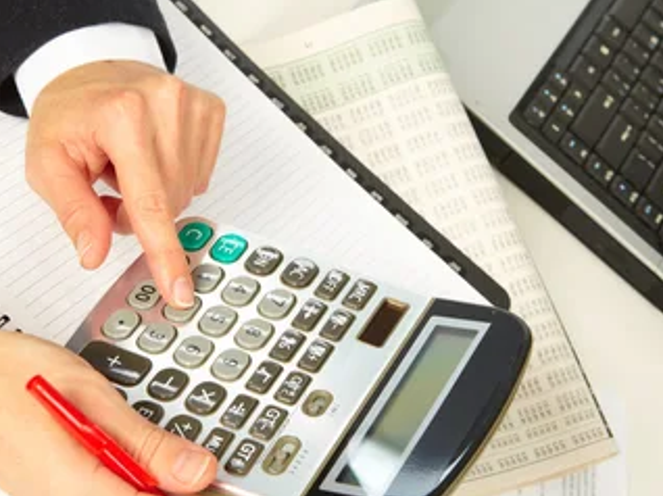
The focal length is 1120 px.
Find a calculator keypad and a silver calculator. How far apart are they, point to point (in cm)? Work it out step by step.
Calculator keypad: pixel (244, 355), depth ≈ 49.2 cm
Silver calculator: pixel (309, 380), depth ≈ 48.4 cm
Gap in the image plane ≈ 3.0 cm
Depth gap = 49.2 - 48.4 = 0.8 cm
Distance = √(gap in the image plane² + depth gap²) = √(3.0² + 0.8²) = 3.1 cm
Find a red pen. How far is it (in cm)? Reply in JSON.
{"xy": [138, 482], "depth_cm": 44.8}
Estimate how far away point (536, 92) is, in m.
0.668
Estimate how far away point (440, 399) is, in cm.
47.0
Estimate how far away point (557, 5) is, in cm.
69.0
